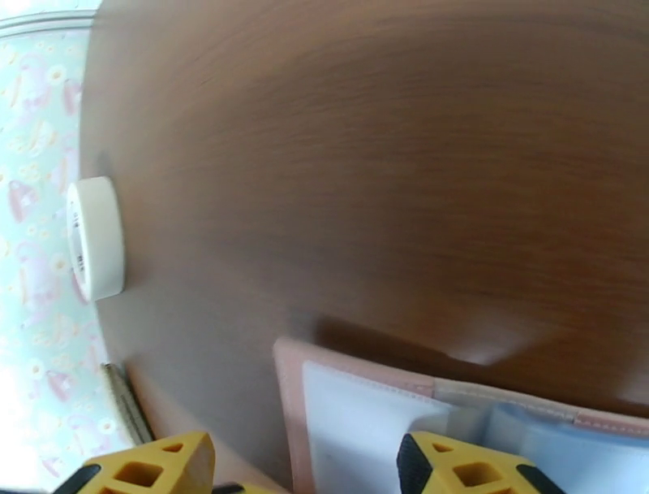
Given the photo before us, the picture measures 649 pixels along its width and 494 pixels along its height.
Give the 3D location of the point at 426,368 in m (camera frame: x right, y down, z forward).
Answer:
(0.031, 0.029, 0.094)

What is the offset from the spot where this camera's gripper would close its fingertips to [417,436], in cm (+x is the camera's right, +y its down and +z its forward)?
(2.4, -0.4, -0.8)

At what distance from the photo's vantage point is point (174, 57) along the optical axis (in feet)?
0.491

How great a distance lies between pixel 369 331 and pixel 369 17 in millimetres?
97

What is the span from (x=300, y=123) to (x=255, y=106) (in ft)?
0.083

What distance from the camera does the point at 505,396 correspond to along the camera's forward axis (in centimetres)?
7.5

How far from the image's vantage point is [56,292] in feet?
1.366

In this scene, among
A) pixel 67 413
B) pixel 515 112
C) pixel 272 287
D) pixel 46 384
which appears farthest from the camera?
pixel 67 413

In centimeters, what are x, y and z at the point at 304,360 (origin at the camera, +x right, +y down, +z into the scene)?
(-0.5, 3.2, 12.0)

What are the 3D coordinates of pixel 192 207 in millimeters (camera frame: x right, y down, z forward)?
(-63, -31, 160)

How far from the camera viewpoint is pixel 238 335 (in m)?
0.156

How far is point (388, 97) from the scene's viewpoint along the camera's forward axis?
3.23 inches

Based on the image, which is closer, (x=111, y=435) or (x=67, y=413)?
(x=67, y=413)

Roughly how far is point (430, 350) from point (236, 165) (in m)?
0.099

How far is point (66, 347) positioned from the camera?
1.421ft

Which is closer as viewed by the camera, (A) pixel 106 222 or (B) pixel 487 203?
(B) pixel 487 203

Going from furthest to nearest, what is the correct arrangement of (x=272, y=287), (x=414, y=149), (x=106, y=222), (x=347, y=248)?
1. (x=106, y=222)
2. (x=272, y=287)
3. (x=347, y=248)
4. (x=414, y=149)

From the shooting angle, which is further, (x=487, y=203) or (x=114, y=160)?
(x=114, y=160)

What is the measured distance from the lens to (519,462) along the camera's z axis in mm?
62

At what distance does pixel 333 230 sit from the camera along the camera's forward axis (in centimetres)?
10.6

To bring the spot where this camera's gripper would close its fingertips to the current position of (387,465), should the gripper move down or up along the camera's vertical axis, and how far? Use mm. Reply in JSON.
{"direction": "down", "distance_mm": 20}

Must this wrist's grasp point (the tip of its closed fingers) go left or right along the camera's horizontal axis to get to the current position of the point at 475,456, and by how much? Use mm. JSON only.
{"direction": "right", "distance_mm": 37}

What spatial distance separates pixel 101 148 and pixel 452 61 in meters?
0.329

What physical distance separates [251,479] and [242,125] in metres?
0.214

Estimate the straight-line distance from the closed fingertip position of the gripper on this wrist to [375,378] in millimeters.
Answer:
24

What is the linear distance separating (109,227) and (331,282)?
8.75 inches

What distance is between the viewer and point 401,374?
95 millimetres
